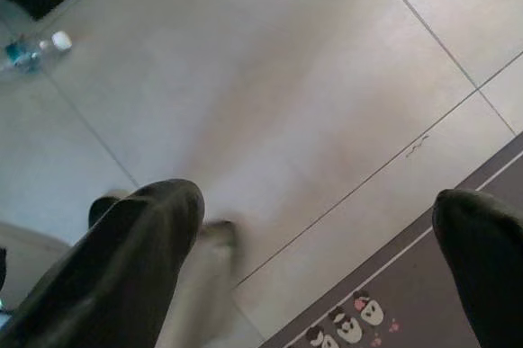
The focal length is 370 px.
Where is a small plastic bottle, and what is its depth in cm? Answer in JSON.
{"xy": [24, 57], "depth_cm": 60.5}
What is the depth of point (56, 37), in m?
0.603
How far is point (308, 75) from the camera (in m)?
0.616
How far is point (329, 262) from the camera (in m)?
0.628
